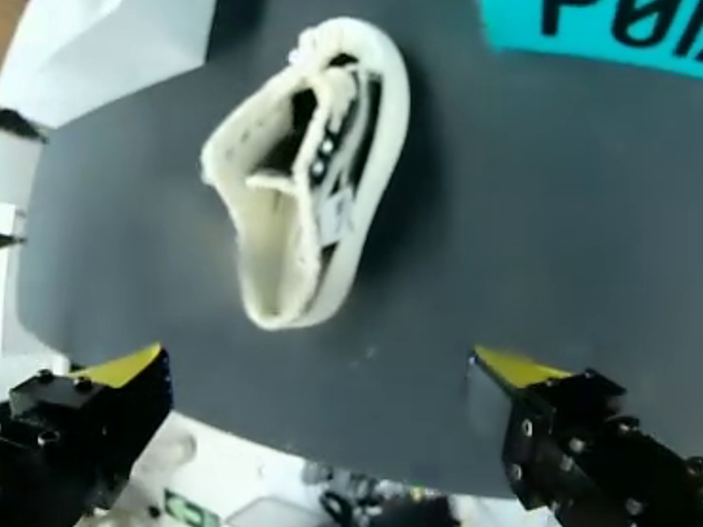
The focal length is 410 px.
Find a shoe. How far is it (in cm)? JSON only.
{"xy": [301, 162], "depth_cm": 23.8}
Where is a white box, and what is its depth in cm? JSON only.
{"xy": [118, 16], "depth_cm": 33.5}
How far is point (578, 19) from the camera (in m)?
0.226
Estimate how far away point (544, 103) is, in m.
0.276
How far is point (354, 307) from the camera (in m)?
0.313
